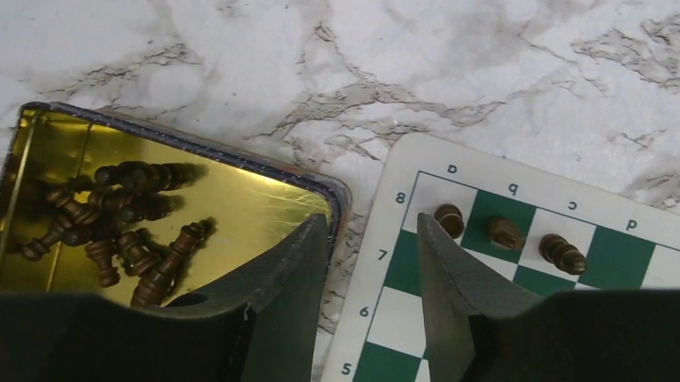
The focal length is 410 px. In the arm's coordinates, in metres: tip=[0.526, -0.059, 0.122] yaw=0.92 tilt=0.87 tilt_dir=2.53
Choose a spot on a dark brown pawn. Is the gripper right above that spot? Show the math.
Dark brown pawn: at (36, 247)
Spot straight below the gripper: (384, 201)
Offset right in the picture ≈ -0.195 m
Offset up in the picture ≈ -0.025 m
Picture right, in the arm's axes = (cos(yaw), sin(yaw)) = (cos(0.92), sin(0.92)) = (0.606, 0.796)
Picture up, in the arm's axes = (-sin(yaw), cos(yaw)) = (-0.796, 0.606)
Move = offset right * picture right + offset up * picture up = -0.195 * (0.606, 0.796) + (-0.025) * (-0.796, 0.606) = (-0.098, -0.170) m
New position = tip + move = (0.526, -0.059) + (-0.098, -0.170) = (0.428, -0.229) m
Length of the move = sqrt((-0.098)^2 + (-0.170)^2) = 0.196 m
Lined up (within 0.02 m)? 0.196 >= 0.02, so no
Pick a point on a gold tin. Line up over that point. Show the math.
Gold tin: at (258, 196)
Spot straight below the gripper: (384, 201)
Offset right in the picture ≈ -0.077 m
Offset up in the picture ≈ 0.003 m
Picture right, in the arm's axes = (cos(yaw), sin(yaw)) = (cos(0.92), sin(0.92)) = (0.606, 0.796)
Picture up, in the arm's axes = (-sin(yaw), cos(yaw)) = (-0.796, 0.606)
Move = offset right * picture right + offset up * picture up = -0.077 * (0.606, 0.796) + 0.003 * (-0.796, 0.606) = (-0.049, -0.059) m
New position = tip + move = (0.526, -0.059) + (-0.049, -0.059) = (0.477, -0.118) m
Length of the move = sqrt((-0.049)^2 + (-0.059)^2) = 0.077 m
Already lined up (within 0.02 m)? 0.077 >= 0.02, so no
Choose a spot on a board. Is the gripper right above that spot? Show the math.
Board: at (652, 249)
Spot straight below the gripper: (384, 201)
Offset right in the picture ≈ 0.160 m
Offset up in the picture ≈ -0.029 m
Picture right, in the arm's axes = (cos(yaw), sin(yaw)) = (cos(0.92), sin(0.92)) = (0.606, 0.796)
Picture up, in the arm's axes = (-sin(yaw), cos(yaw)) = (-0.796, 0.606)
Move = offset right * picture right + offset up * picture up = 0.160 * (0.606, 0.796) + (-0.029) * (-0.796, 0.606) = (0.120, 0.110) m
New position = tip + move = (0.526, -0.059) + (0.120, 0.110) = (0.646, 0.051) m
Length of the move = sqrt(0.120^2 + 0.110^2) = 0.163 m
Lined up (within 0.02 m)? 0.163 >= 0.02, so no
